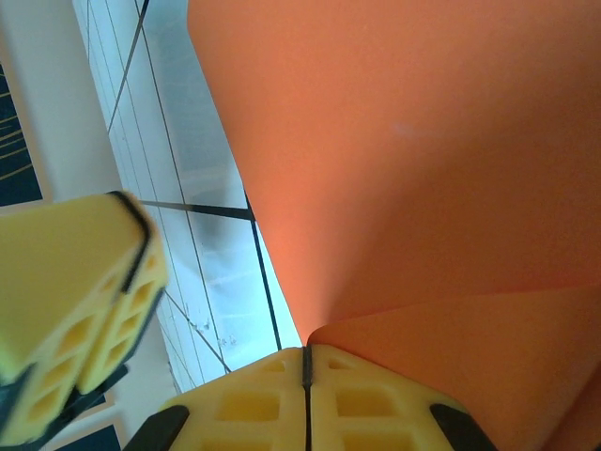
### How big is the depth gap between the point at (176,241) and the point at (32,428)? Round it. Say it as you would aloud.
Seven inches

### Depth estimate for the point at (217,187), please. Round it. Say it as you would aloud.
Six inches

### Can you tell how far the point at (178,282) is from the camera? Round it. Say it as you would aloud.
Twelve inches

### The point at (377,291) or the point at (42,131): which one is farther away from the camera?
The point at (42,131)

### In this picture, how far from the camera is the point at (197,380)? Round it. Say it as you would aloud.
Fifteen inches

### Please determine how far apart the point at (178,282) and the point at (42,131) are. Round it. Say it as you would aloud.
Sixteen inches

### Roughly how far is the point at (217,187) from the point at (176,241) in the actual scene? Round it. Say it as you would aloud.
Five inches

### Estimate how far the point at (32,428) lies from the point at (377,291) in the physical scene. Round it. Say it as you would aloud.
Four inches

